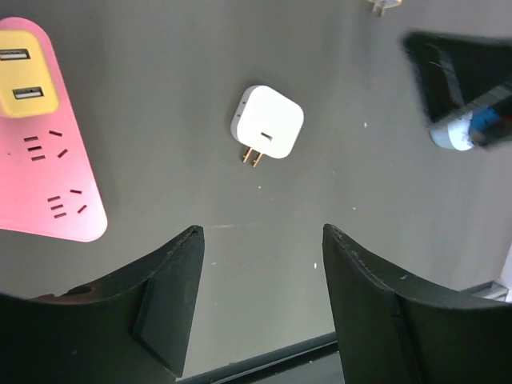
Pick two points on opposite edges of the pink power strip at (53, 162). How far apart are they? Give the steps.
Physical span: about 12.3 cm
Opposite edges: (53, 237), (54, 50)
Span in the image = sqrt((54 - 53)^2 + (237 - 50)^2) = 187 px
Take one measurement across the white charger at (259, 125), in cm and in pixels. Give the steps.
Physical span: about 6.7 cm
Opposite edges: (234, 114), (294, 141)
Span in the image = sqrt((294 - 234)^2 + (141 - 114)^2) = 66 px
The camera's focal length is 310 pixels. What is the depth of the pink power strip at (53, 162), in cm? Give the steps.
Distance = focal length * physical span / span in the image = 310 * 12.3 / 187 = 20.4 cm
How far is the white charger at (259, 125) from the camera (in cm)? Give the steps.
Distance = focal length * physical span / span in the image = 310 * 6.7 / 66 = 31.5 cm
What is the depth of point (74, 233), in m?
0.223
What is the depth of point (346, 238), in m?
0.122
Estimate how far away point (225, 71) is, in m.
0.278
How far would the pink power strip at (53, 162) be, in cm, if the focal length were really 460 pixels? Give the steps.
Distance = focal length * physical span / span in the image = 460 * 12.3 / 187 = 30.3 cm
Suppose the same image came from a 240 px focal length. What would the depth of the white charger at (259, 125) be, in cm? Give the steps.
Distance = focal length * physical span / span in the image = 240 * 6.7 / 66 = 24.4 cm
